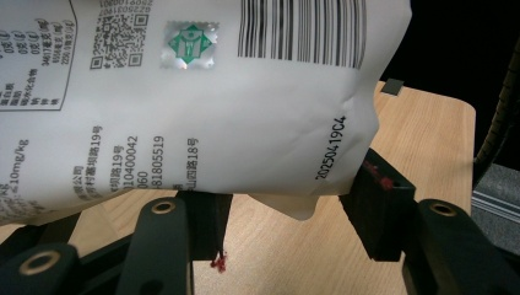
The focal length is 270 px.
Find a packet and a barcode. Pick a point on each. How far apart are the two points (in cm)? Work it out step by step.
Packet: at (202, 95), depth ≈ 5.7 cm
Barcode: at (305, 31), depth ≈ 5.8 cm
Difference across the image ≈ 2.6 cm
Depth difference = 5.8 - 5.7 = 0.1 cm
Total distance = sqrt(difference across the image^2 + depth difference^2) = sqrt(2.6^2 + 0.1^2) = 2.6 cm
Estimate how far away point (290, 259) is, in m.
0.166
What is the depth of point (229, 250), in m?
0.171
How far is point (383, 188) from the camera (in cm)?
6.7
